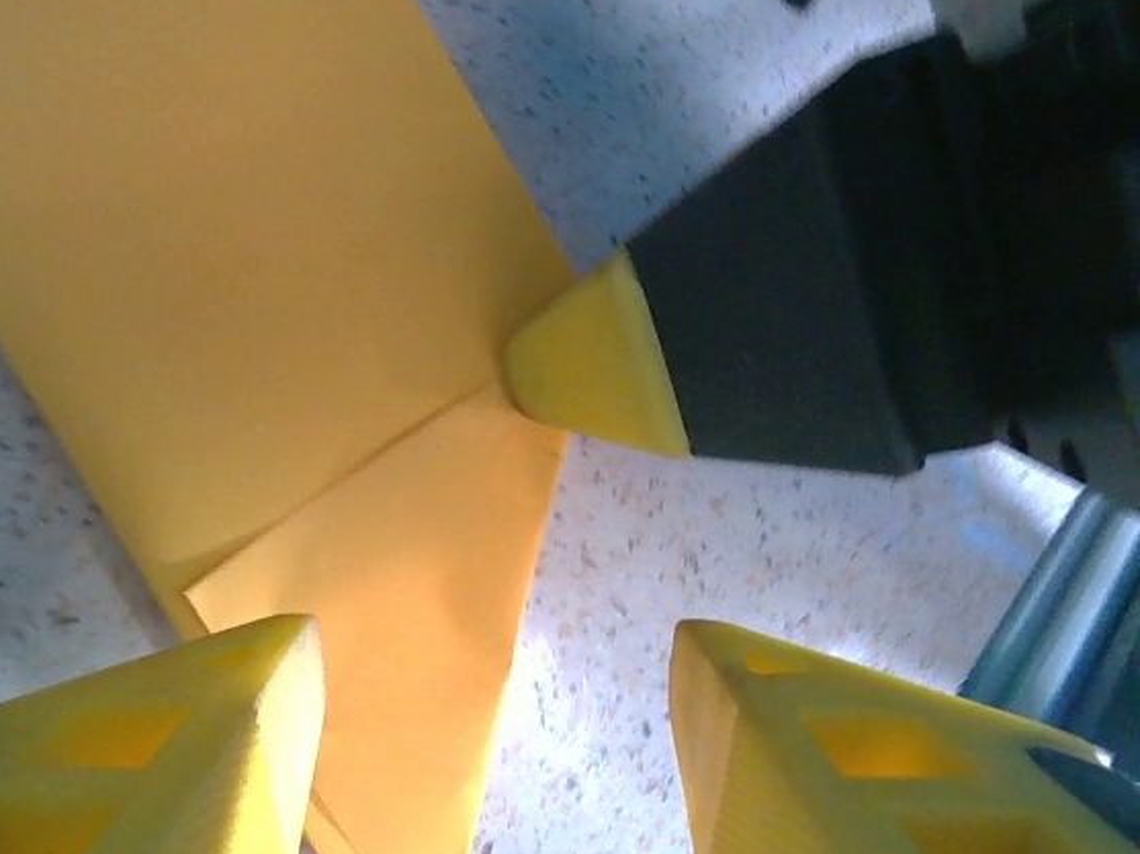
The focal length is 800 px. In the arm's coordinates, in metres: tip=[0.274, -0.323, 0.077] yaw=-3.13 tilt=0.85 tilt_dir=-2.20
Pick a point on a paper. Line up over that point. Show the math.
Paper: pixel (187, 140)
Where the gripper would land: (310, 609)
Offset right in the picture ≈ -0.026 m
Offset up in the picture ≈ 0.083 m
Picture right, in the arm's axes = (cos(yaw), sin(yaw)) = (cos(-3.13), sin(-3.13)) = (-1.000, -0.012)
Picture up, in the arm's axes = (-sin(yaw), cos(yaw)) = (0.012, -1.000)
Move = offset right * picture right + offset up * picture up = -0.026 * (-1.000, -0.012) + 0.083 * (0.012, -1.000) = (0.027, -0.083) m
Goal = tip + move = (0.274, -0.323) + (0.027, -0.083) = (0.301, -0.406) m
Distance to move = sqrt(0.027^2 + (-0.083)^2) = 0.087 m
Lined up before moving (within 0.02 m)? 0.087 >= 0.02, so no
